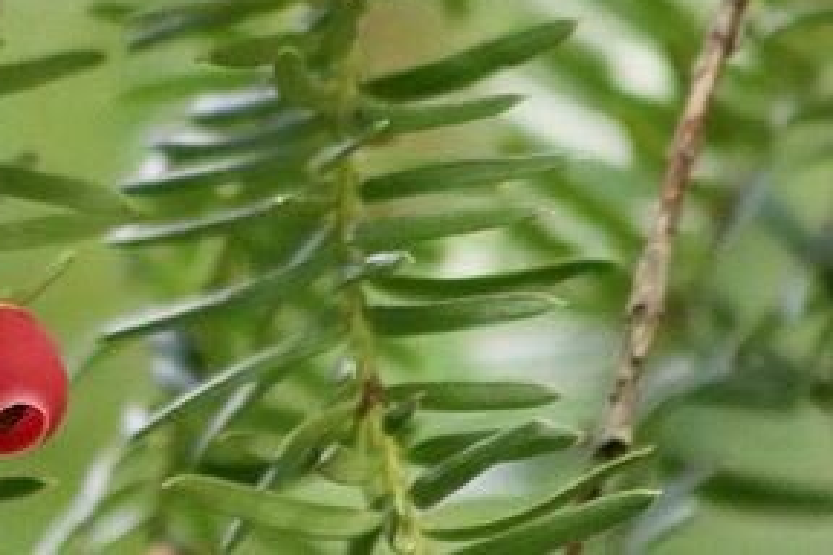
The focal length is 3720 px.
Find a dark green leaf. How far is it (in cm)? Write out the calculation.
Location: (490, 278)
Edge pixels: (377, 287), (611, 267)
Size in the image = √((611 − 377)² + (287 − 267)²) = 235 px
Real size ≈ 2.0 cm
Distance from the camera = focal length × real size ÷ size in the image = 3720 × 2.0 ÷ 235 = 31.7 cm
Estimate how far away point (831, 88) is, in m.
0.397
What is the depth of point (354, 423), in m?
0.292
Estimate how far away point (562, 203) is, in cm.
39.2
